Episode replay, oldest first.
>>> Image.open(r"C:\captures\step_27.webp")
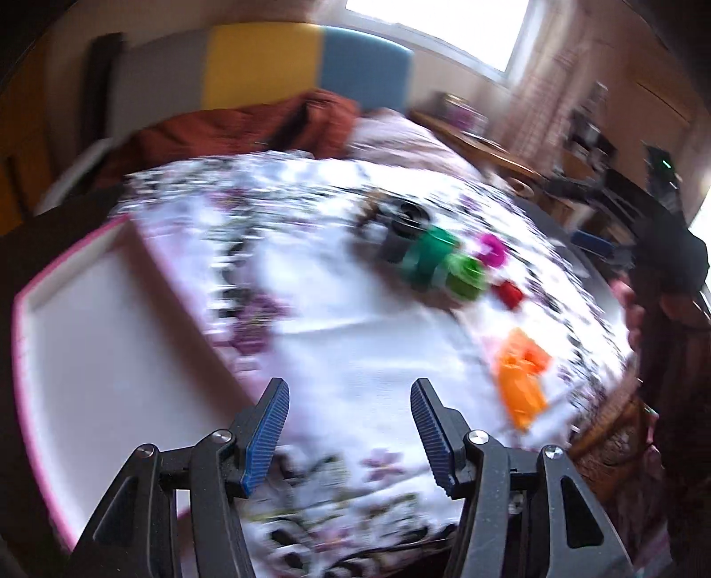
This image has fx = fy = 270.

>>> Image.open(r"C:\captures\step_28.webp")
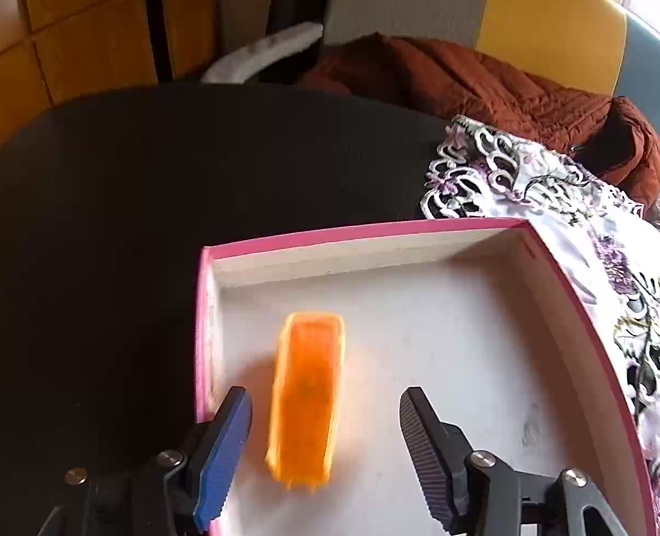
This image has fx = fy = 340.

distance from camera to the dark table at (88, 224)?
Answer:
20.6 cm
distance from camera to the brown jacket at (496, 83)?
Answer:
51.7 cm
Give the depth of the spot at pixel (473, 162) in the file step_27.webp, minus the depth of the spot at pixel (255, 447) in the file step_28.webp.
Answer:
75.6 cm
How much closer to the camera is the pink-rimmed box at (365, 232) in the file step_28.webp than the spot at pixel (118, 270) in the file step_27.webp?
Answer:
5.0 cm
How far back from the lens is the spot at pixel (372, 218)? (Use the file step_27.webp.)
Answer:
29.2 cm
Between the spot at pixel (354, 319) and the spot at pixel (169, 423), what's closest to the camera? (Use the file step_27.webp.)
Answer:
the spot at pixel (169, 423)
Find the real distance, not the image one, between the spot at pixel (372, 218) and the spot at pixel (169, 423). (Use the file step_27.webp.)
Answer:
27.7 cm
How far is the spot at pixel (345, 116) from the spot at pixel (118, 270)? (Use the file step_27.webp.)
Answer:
67.0 cm
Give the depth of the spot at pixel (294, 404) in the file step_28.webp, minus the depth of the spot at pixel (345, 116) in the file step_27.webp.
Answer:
-49.3 cm
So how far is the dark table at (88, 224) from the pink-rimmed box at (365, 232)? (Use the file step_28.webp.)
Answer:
20.6 cm
